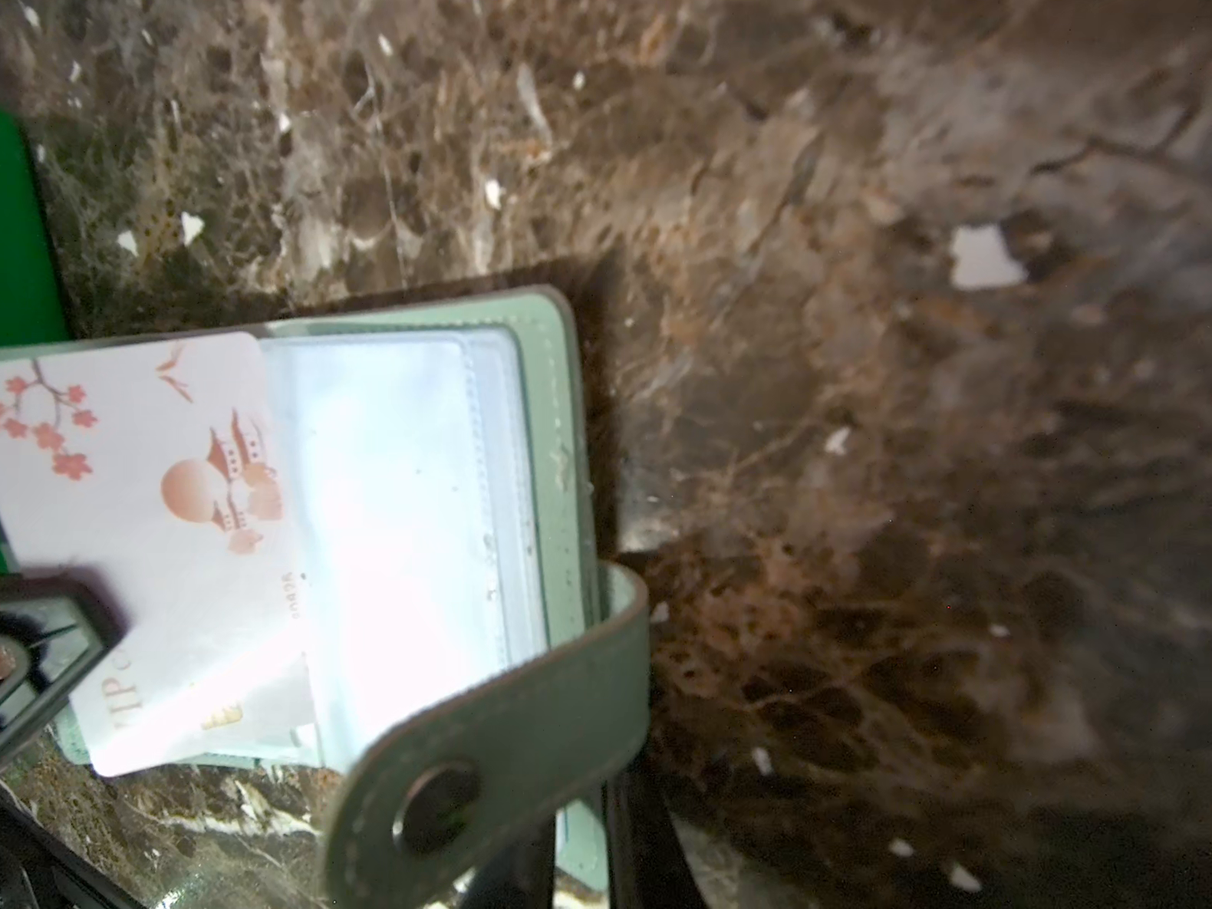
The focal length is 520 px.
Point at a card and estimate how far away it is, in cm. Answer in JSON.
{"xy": [120, 443], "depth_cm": 10.0}
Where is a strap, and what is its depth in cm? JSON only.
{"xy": [519, 744], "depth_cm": 5.8}
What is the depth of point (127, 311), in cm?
13.7
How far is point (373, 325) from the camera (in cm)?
8.8
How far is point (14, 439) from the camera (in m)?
0.098
